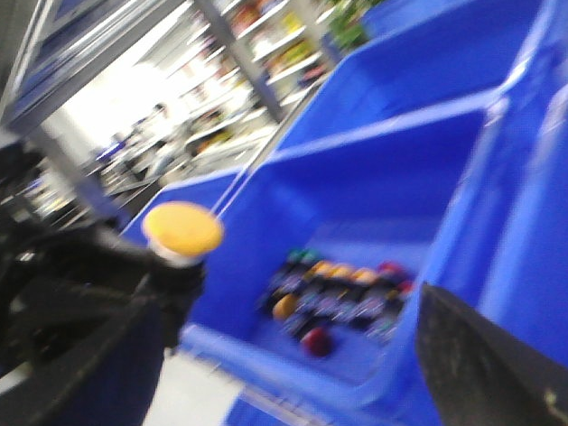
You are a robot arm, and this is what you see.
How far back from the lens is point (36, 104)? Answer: It's about 913 millimetres away.
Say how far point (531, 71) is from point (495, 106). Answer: Just about 68 millimetres.
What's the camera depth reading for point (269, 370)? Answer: I'd estimate 365 millimetres.
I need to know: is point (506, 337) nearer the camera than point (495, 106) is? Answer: Yes.
